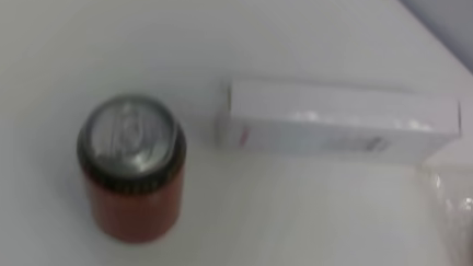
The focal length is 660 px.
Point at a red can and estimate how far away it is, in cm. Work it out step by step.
Location: (130, 148)
Edges: (82, 169), (183, 169)
Size in the image = 183 - 82 = 101 px
Real size: about 5.8 cm
Distance = focal length * real size / size in the image = 660 * 5.8 / 101 = 37.9 cm
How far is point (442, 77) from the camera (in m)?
0.53
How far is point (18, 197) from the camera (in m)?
0.47
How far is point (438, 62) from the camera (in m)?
0.54
